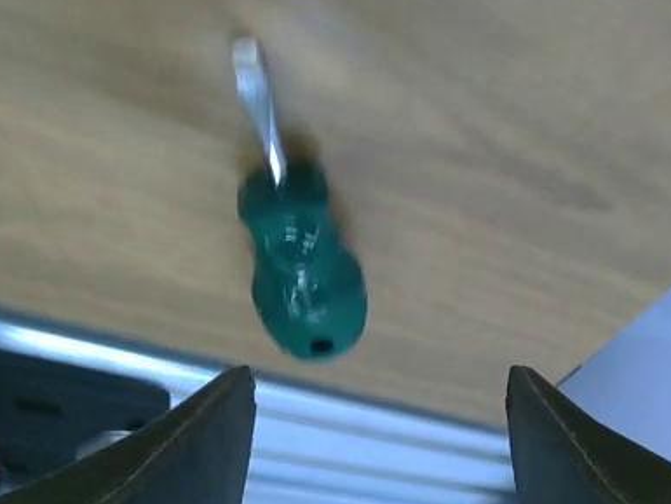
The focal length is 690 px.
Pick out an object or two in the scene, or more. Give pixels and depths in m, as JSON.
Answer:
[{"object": "green-handled screwdriver", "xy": [300, 258], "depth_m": 0.196}, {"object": "table", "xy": [542, 23], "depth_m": 0.181}]

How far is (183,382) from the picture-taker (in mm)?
262

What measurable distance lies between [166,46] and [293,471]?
0.689 feet

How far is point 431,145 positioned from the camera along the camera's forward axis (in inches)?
8.03

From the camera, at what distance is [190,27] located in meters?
0.170

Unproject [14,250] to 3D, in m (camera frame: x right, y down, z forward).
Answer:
(-0.092, 0.000, 0.208)

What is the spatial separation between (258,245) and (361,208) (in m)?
0.038

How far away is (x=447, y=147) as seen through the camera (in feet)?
0.672

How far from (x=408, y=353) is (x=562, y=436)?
17.6 centimetres

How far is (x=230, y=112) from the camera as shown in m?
0.187

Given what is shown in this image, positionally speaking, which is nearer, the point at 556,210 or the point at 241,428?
the point at 241,428

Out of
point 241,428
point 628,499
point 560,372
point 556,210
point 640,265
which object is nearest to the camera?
point 628,499

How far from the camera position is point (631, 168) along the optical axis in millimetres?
222

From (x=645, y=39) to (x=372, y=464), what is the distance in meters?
0.222

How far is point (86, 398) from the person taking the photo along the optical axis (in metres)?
0.256

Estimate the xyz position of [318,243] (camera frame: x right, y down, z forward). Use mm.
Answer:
(-5, -2, 196)

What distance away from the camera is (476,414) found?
1.028 ft

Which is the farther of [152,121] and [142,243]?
[142,243]
